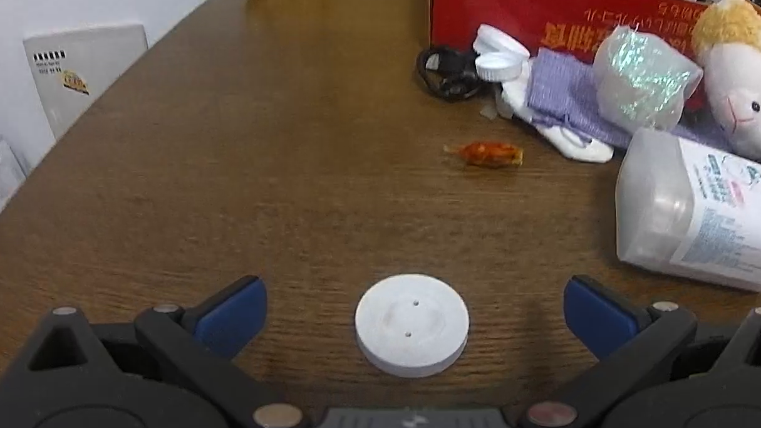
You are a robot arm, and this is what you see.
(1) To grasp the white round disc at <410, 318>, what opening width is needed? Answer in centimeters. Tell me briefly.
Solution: About 4.0 cm.
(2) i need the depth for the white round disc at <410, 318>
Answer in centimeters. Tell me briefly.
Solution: The depth is 16.0 cm.
